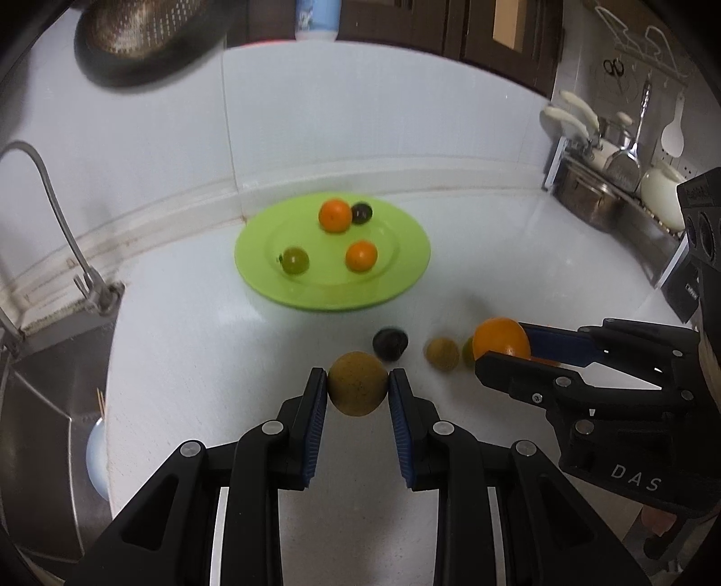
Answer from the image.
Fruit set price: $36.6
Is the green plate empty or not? Not empty, fruit on it
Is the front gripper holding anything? Yes
distance from camera to the green plate at [406, 275]? Answer in a sentence. It's about 26.6 cm away.
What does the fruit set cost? $36.6
For this image, determine the depth of the surface at [292, 218]. Answer in a sentence. The surface at [292, 218] sits about 33.7 cm away.
From the camera's point of view, is the surface at [476, 111] or the surface at [565, 292] farther away? Answer in a sentence. My answer is the surface at [476, 111].
Am I right that the dark fruit at [362, 213] is closer to the camera than the round yellow-brown fruit at [357, 383], or not? no
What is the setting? It is a kitchen with a white counter beside a sink.
